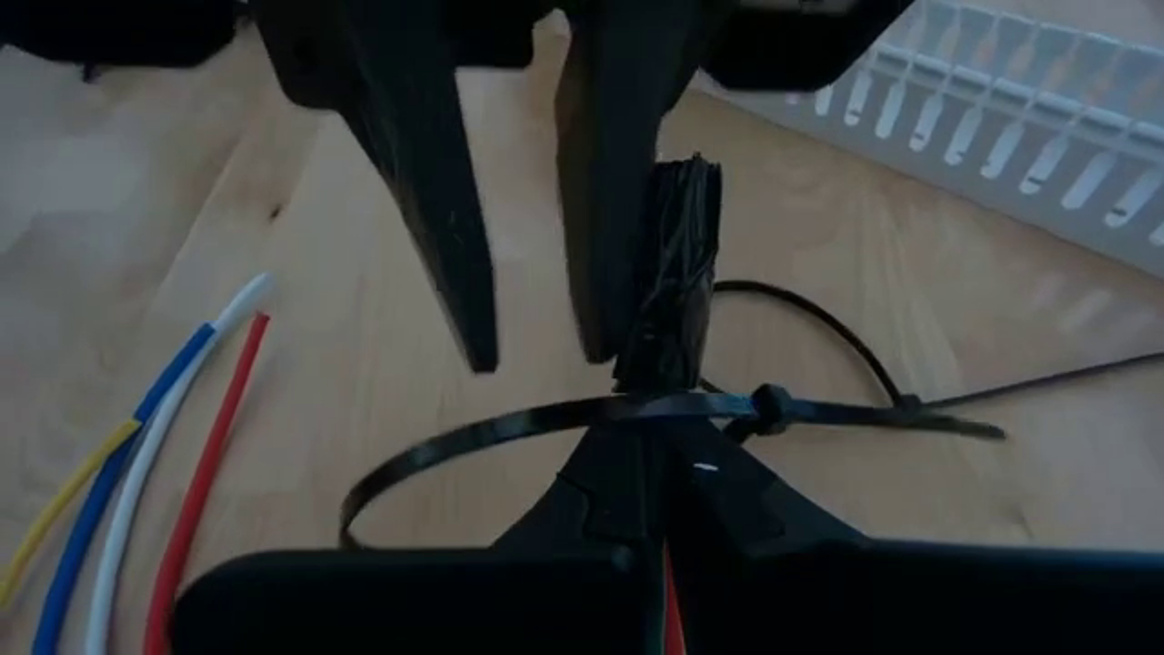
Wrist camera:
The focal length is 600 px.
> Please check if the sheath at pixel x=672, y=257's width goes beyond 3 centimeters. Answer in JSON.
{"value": false}
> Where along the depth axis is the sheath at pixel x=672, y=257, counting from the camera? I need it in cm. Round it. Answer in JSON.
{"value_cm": 10}
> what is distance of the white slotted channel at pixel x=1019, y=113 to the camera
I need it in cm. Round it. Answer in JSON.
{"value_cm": 21}
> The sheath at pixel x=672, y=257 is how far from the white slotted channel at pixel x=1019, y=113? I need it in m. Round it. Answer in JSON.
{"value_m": 0.18}
